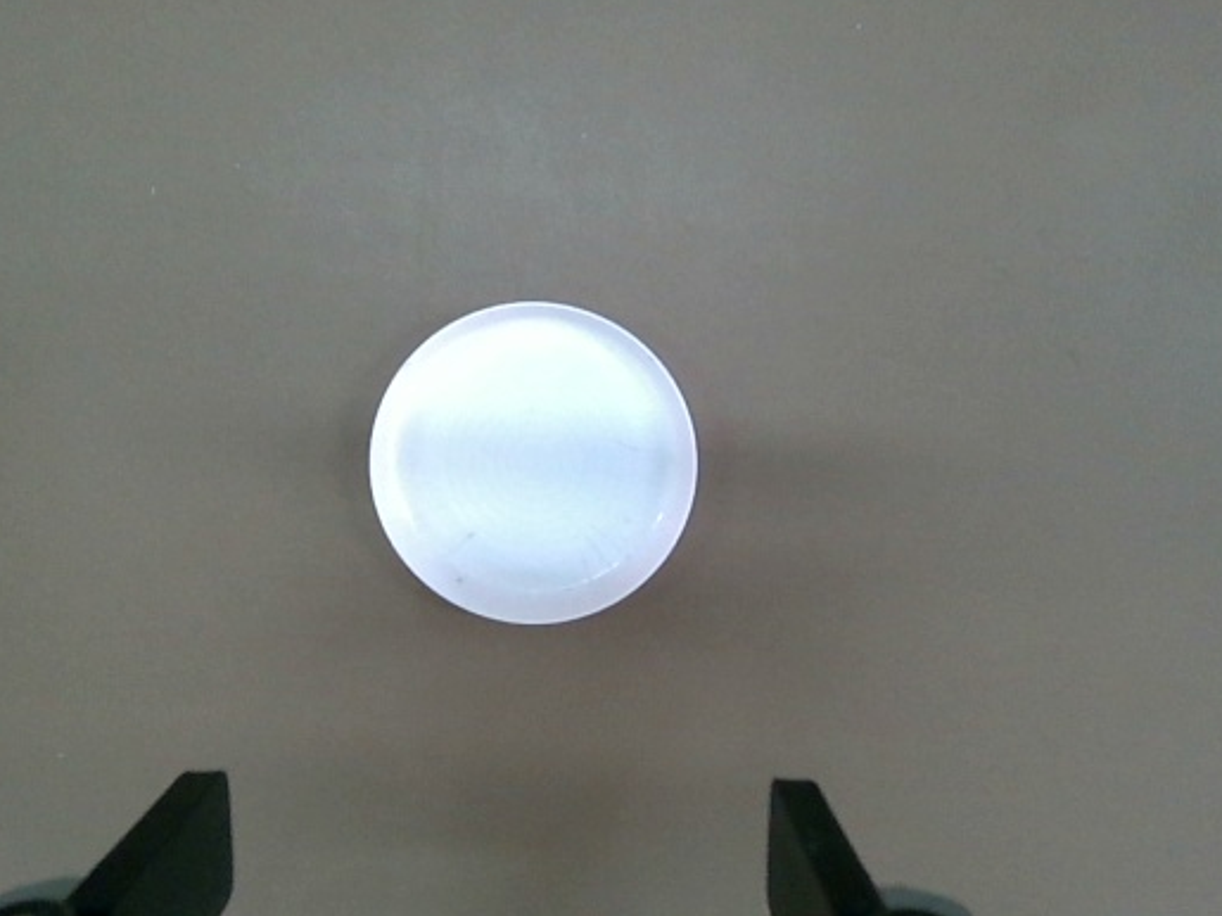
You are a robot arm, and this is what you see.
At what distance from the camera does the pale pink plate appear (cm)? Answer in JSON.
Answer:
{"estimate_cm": 53.5}
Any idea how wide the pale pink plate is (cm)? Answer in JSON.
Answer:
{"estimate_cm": 18.6}
